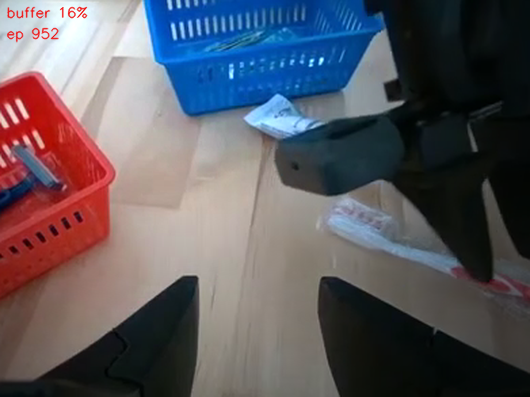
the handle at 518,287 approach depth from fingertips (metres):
0.110
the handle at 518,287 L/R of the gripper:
right
